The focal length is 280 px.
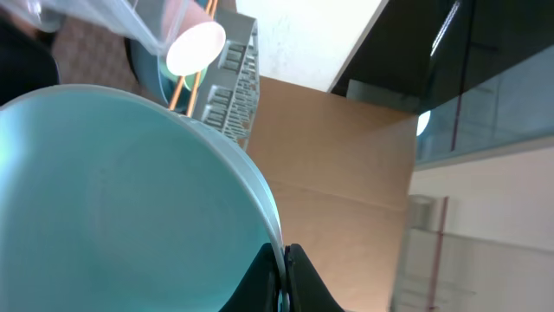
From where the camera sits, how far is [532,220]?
2.309m

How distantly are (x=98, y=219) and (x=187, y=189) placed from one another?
0.048 meters

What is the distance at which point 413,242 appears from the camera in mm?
3442

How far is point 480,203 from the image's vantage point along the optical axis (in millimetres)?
2714

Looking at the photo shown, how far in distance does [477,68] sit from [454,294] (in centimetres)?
246.7

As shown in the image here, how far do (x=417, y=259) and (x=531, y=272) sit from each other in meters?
1.136

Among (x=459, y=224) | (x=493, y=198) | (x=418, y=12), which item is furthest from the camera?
(x=459, y=224)

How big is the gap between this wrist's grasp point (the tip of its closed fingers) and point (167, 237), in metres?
0.068

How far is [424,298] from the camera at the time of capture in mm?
3360

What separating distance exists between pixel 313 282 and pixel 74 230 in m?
0.123

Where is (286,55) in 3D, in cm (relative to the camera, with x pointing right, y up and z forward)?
(2.7, 35.5, 98.5)

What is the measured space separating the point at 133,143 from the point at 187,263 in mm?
63

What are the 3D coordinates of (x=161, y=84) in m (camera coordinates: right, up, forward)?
(-0.145, 0.088, 0.344)

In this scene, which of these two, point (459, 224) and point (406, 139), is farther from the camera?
point (459, 224)

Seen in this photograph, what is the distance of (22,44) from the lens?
181mm

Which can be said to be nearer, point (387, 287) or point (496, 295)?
point (387, 287)

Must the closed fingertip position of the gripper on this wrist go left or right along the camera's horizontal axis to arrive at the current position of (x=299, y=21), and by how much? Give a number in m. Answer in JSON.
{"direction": "right", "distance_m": 0.058}

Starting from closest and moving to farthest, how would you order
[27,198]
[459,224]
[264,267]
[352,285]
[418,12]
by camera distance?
1. [264,267]
2. [27,198]
3. [418,12]
4. [352,285]
5. [459,224]

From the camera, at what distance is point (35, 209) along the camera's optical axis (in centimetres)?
12.0

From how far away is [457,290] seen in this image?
3.116 meters

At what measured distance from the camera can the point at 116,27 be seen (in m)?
0.181

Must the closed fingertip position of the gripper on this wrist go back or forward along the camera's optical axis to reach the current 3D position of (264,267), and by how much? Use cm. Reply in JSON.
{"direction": "back", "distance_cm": 2.2}

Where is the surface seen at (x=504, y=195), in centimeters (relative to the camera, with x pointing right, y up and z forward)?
(200.4, -34.6, 247.4)

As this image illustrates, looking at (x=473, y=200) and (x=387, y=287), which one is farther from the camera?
(x=473, y=200)

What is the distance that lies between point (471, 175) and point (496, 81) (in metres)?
0.908

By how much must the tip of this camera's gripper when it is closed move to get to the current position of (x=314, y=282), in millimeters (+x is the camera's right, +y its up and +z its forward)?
(9, 5, -30)

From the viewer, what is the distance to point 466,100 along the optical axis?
97.78 inches
